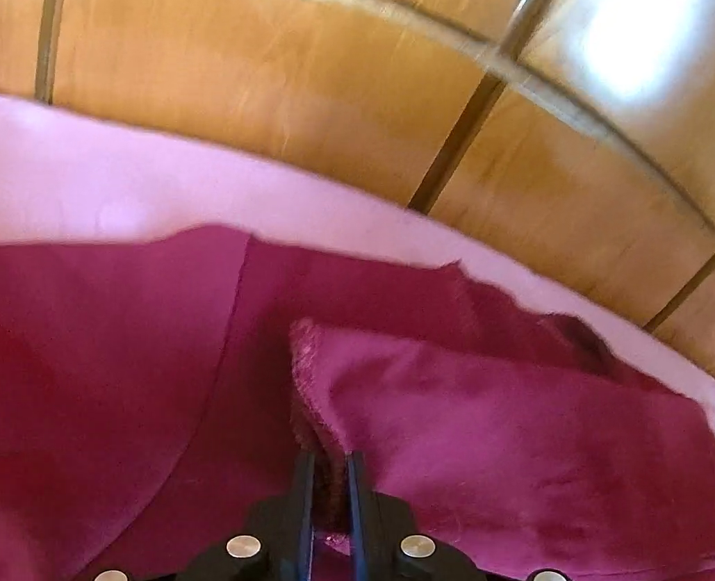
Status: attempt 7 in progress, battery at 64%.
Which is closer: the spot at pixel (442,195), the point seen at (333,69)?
point seen at (333,69)
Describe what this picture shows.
A black two-fingered gripper is at the edge of a folded piece of dark pink fabric lying on a paler pink surface, with shiny brown panels or tiles beyond it.
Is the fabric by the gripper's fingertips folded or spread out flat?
Folded over
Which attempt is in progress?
Attempt 7
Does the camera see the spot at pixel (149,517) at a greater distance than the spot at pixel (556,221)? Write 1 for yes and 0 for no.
0
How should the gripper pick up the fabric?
Pinch its edge gently and lift slowly.
